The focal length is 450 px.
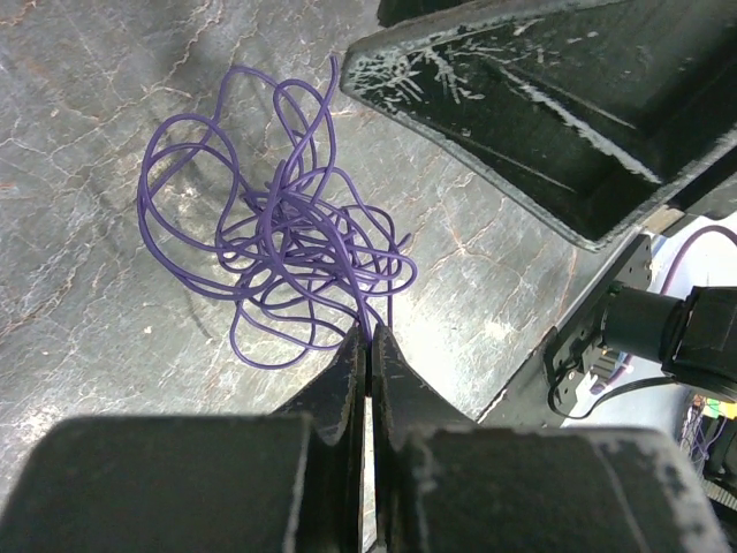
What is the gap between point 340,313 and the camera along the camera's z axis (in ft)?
0.785

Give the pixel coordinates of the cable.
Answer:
[276, 230]

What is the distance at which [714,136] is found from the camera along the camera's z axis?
91 mm

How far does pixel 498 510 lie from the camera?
0.030 m

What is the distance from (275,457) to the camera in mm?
32

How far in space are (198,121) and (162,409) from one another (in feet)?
0.392

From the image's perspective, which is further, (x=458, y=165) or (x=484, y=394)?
(x=484, y=394)

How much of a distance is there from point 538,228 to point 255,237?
24.0 centimetres

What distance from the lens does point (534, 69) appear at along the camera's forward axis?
10.0cm

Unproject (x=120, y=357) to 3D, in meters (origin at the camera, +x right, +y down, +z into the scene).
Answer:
(-0.099, 0.031, 0.174)

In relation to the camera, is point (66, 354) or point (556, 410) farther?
point (556, 410)

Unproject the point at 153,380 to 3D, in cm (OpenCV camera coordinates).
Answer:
(-9.2, 4.3, 18.5)

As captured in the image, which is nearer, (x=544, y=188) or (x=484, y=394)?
(x=544, y=188)

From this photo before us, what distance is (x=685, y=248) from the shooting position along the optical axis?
0.582 m

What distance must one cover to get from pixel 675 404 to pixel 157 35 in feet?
2.757

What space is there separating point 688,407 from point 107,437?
3.133 feet

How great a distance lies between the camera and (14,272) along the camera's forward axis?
0.148 metres

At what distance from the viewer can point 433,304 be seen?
288 mm
